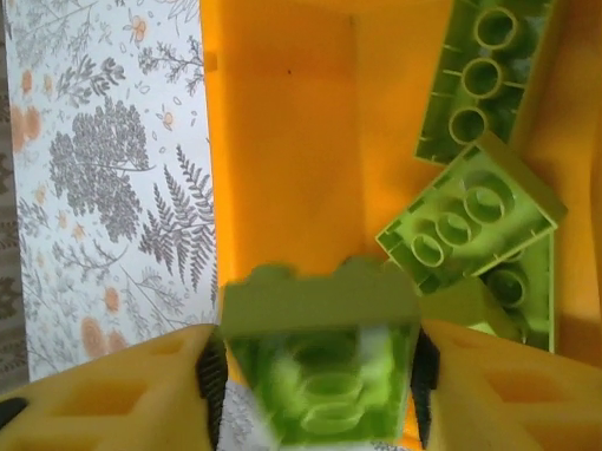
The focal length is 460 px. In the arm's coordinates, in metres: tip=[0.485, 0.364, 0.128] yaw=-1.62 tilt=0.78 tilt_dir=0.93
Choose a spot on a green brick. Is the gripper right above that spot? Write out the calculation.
Green brick: at (488, 208)
Where the gripper would land: (317, 342)
Error right in the image ≈ 0.010 m
Error up in the image ≈ 0.020 m
Image right, in the arm's axes = (cos(yaw), sin(yaw)) = (cos(-1.62), sin(-1.62)) = (-0.049, -0.999)
Image up, in the arm's axes = (-sin(yaw), cos(yaw)) = (0.999, -0.049)
Move = error right * image right + error up * image up = 0.010 * (-0.049, -0.999) + 0.020 * (0.999, -0.049) = (0.019, -0.011) m
Goal = tip + move = (0.485, 0.364) + (0.019, -0.011) = (0.504, 0.353) m
Length of the move = sqrt(0.019^2 + (-0.011)^2) = 0.022 m
Lined up (within 0.02 m)? 0.022 >= 0.02, so no
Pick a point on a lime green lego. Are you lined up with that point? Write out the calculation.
Lime green lego: at (501, 38)
Where the gripper would land: (317, 342)
Error right in the image ≈ 0.011 m
Error up in the image ≈ 0.074 m
Image right, in the arm's axes = (cos(yaw), sin(yaw)) = (cos(-1.62), sin(-1.62)) = (-0.049, -0.999)
Image up, in the arm's axes = (-sin(yaw), cos(yaw)) = (0.999, -0.049)
Move = error right * image right + error up * image up = 0.011 * (-0.049, -0.999) + 0.074 * (0.999, -0.049) = (0.073, -0.015) m
Goal = tip + move = (0.485, 0.364) + (0.073, -0.015) = (0.558, 0.349) m
Length of the move = sqrt(0.073^2 + (-0.015)^2) = 0.075 m
Lined up (within 0.02 m)? 0.075 >= 0.02, so no
